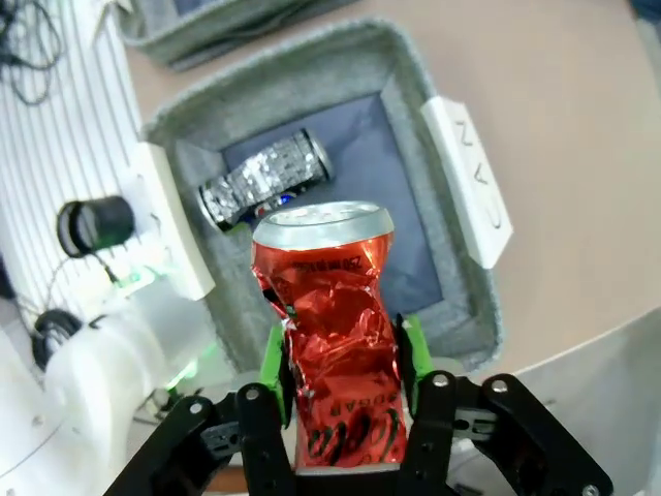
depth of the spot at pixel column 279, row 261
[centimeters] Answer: Its depth is about 13.6 cm.
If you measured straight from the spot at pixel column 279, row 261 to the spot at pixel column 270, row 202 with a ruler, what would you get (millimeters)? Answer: Somewhere around 184 mm.
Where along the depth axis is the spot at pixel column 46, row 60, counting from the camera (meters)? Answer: Somewhere near 0.454 m.
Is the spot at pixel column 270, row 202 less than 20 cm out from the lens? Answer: no
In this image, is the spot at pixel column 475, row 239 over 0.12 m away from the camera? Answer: yes
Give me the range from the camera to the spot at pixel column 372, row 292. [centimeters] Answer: Roughly 13.7 cm.
